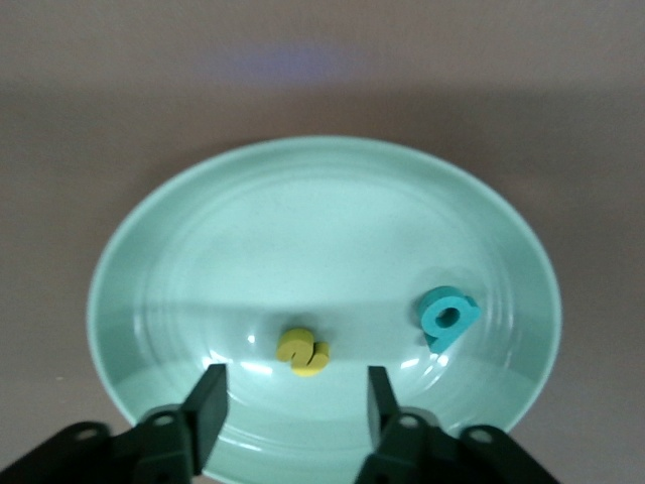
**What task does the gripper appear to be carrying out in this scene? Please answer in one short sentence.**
The gripper appears to be reaching to pick up a small yellow piece from a dish.

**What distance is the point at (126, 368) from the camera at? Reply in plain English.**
The distance from the camera to the point at (126, 368) is 0.178 metres.

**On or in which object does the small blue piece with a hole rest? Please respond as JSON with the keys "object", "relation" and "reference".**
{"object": "blue piece with a hole", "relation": "in", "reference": "pale green dish"}

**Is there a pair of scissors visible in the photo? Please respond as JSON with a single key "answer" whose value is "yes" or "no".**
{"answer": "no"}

